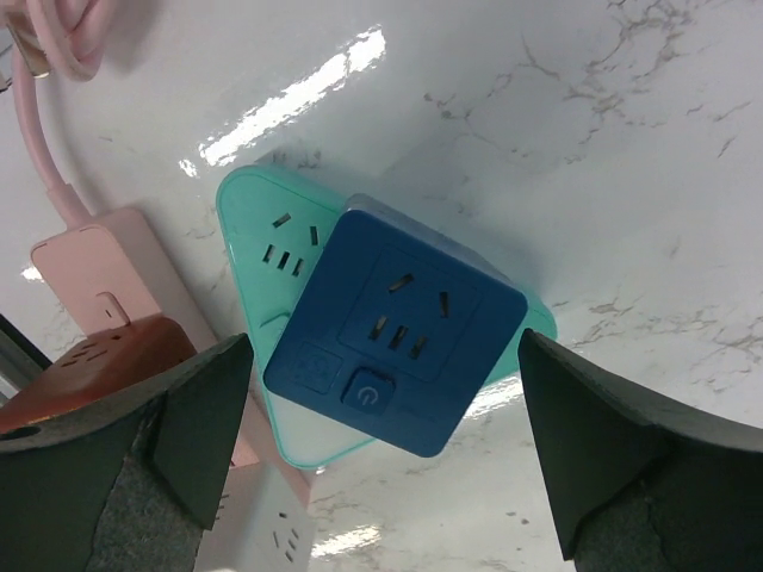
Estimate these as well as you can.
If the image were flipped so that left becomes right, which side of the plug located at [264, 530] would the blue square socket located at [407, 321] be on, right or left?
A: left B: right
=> A
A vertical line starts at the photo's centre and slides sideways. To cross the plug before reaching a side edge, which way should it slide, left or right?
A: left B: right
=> A
